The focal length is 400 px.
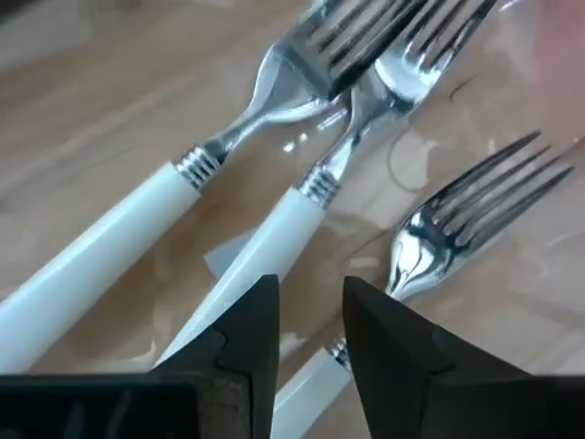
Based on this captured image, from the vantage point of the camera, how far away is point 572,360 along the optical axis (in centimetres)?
14.5

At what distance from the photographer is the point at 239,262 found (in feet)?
0.38

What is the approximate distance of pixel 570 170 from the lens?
0.14 metres

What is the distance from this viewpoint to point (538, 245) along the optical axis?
0.14m

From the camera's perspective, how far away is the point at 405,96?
0.13 m

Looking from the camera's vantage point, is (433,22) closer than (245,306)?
No

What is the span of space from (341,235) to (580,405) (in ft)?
0.31

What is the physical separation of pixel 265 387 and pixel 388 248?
0.242 ft

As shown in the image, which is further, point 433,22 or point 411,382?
point 433,22

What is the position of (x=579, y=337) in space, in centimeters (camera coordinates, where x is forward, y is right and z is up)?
(14.5, 10.4, -4.3)

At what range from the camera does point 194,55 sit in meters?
0.12

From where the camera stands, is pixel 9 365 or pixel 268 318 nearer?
pixel 268 318

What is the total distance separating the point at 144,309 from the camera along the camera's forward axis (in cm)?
12.0

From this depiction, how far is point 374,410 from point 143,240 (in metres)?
0.07

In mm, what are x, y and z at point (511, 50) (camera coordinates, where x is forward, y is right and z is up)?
(135, 73, 57)

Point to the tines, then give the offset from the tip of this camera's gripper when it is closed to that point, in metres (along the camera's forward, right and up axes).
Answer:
(494, 183), offset (0.027, 0.063, 0.032)

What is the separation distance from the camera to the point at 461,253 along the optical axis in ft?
0.44

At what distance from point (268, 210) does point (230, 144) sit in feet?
0.08
